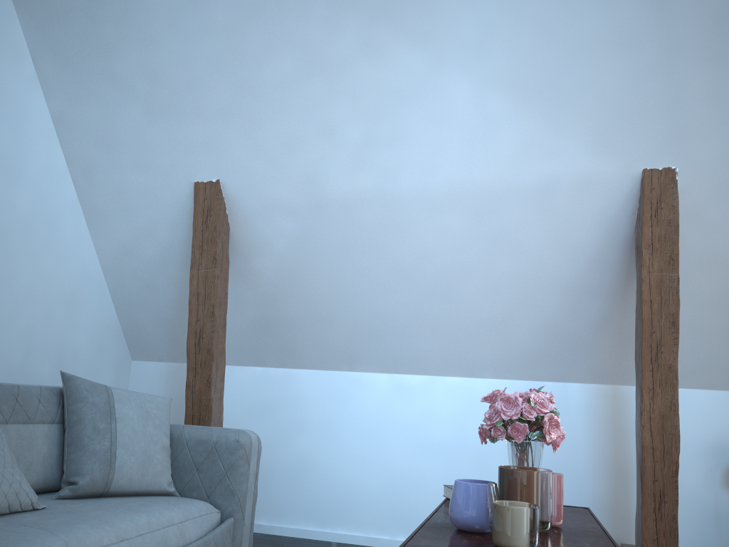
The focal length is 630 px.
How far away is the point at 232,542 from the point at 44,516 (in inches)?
35.5

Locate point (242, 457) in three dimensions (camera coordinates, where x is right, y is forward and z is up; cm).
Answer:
(-53, 275, -80)

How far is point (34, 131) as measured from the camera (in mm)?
3268

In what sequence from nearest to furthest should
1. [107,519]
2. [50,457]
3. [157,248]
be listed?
[107,519]
[50,457]
[157,248]

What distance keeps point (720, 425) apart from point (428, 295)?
1629mm

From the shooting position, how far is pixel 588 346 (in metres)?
3.32

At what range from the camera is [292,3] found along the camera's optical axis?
283 cm

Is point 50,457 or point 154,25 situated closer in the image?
point 50,457

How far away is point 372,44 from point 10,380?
2395mm

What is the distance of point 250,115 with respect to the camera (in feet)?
10.2

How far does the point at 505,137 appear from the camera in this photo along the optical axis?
290cm

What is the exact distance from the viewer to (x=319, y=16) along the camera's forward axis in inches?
111

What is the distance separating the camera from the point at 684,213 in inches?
113

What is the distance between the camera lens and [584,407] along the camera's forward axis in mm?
3402

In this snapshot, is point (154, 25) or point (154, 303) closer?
point (154, 25)

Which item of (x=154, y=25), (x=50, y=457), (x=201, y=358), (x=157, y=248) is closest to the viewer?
(x=50, y=457)

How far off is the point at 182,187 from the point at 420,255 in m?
1.33

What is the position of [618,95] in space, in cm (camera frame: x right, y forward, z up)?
(109, 271, 76)

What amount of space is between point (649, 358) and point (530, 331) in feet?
2.27

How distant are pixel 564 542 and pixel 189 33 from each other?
2688 millimetres

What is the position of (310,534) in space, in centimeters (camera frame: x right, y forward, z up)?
(-31, 359, -148)

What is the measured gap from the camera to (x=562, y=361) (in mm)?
3393

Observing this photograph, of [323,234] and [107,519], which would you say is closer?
[107,519]
